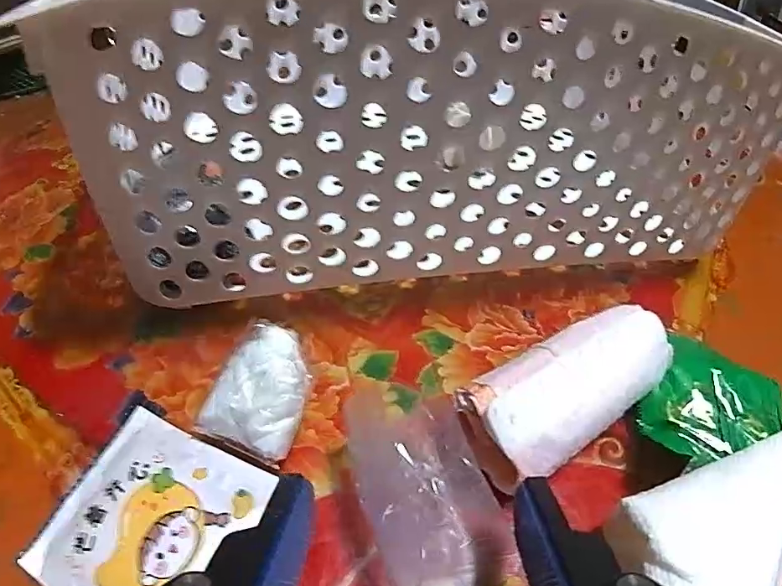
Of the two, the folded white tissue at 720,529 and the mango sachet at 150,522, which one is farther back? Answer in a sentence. Seen from the camera, of the folded white tissue at 720,529 and the mango sachet at 150,522 the further one is the mango sachet.
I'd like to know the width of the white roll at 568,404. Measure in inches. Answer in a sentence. Side to side, the width of the white roll at 568,404 is about 1.4 inches.
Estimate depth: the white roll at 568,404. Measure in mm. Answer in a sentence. The white roll at 568,404 is at a depth of 151 millimetres.
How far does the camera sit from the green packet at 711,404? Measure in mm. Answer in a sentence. Seen from the camera, the green packet at 711,404 lies at a depth of 170 millimetres.
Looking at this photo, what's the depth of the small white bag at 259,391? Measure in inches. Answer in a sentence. From the lens, the small white bag at 259,391 is about 6.1 inches away.
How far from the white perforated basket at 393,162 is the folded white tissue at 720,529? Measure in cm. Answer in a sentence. Measured in 3D, the distance from the folded white tissue at 720,529 to the white perforated basket at 393,162 is 14.6 centimetres.
